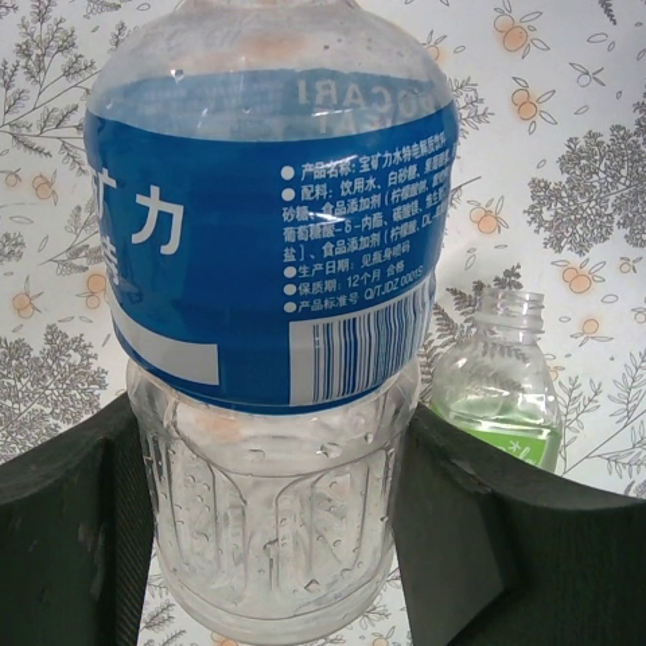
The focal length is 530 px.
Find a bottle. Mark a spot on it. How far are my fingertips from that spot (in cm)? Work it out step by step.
Where the fingertips would meet: pixel (271, 390), depth ≈ 14.9 cm
Bottle: pixel (494, 390), depth ≈ 28.2 cm
Forward = object depth - fingertip depth = 28.2 - 14.9 = 13.3 cm
Right of the fingertips ≈ 12.1 cm
Down from the fingertips ≈ 1.7 cm
Distance = √(forward² + right² + down²) = √(13.3² + 12.1² + 1.7²) = 18.1 cm
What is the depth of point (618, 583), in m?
0.048
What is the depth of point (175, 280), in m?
0.076
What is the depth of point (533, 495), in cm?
6.8
